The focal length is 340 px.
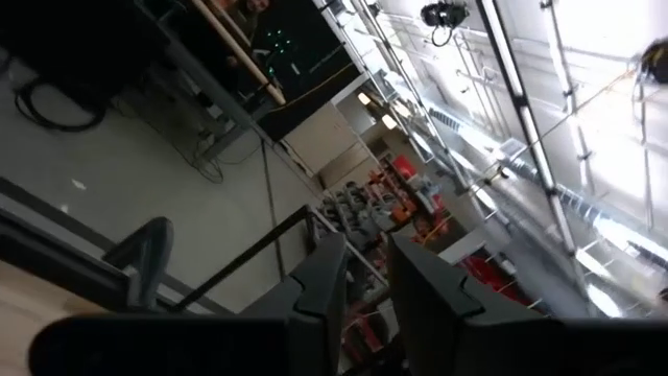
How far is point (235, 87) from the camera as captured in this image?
237.6 cm

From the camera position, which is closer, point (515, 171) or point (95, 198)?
point (95, 198)

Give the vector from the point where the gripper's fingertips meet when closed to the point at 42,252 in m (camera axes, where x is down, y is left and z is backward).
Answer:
(0.024, 0.215, -0.123)

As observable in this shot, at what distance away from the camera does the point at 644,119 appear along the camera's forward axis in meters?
2.199

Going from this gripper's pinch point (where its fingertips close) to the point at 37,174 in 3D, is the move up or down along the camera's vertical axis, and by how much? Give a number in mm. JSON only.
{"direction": "up", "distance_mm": 81}

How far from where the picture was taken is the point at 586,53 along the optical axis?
222.1 centimetres

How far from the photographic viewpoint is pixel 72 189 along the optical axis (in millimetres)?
1385

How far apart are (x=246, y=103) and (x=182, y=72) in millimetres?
473

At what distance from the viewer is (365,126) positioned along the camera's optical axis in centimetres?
424.7

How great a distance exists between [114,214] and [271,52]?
1879mm

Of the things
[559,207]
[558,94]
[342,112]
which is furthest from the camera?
[342,112]

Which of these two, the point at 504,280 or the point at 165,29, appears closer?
the point at 165,29

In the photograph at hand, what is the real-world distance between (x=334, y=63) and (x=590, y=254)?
132.98 inches

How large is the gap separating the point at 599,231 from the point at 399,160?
199.0 cm

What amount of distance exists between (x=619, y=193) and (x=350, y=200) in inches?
91.09

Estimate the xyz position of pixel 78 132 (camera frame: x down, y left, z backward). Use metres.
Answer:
(-0.287, 1.254, -1.628)

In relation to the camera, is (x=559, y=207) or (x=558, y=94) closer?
(x=558, y=94)

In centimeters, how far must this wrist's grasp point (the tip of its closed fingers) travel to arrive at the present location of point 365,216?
286.6

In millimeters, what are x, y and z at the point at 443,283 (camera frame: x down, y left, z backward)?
(19, -22, -70)

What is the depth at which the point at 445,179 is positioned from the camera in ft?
13.713

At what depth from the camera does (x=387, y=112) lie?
13.661ft

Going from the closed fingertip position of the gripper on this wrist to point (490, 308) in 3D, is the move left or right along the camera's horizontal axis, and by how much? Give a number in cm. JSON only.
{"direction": "right", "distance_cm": 1.7}

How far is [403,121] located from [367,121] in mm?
436

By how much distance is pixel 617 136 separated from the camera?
246.6 cm

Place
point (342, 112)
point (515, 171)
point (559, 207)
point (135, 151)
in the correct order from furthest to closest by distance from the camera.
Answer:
point (342, 112), point (515, 171), point (559, 207), point (135, 151)

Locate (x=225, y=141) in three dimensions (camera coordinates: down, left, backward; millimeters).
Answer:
(-370, 823, -2519)

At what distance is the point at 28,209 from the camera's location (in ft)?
3.846
